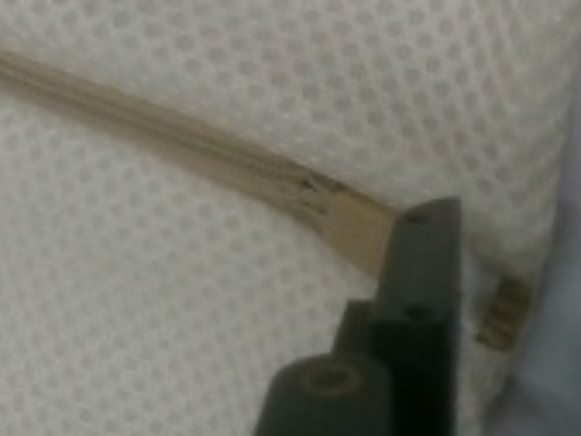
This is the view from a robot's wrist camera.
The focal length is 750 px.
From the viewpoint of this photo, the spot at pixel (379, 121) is 10.5 cm away.
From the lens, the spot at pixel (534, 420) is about 13.0 cm away.
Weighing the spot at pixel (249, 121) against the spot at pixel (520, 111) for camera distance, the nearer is the spot at pixel (520, 111).
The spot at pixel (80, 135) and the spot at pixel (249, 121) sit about 3.1 cm from each other.
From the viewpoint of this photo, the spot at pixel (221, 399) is 13.3 cm away.
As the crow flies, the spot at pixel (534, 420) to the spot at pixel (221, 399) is 5.5 cm.
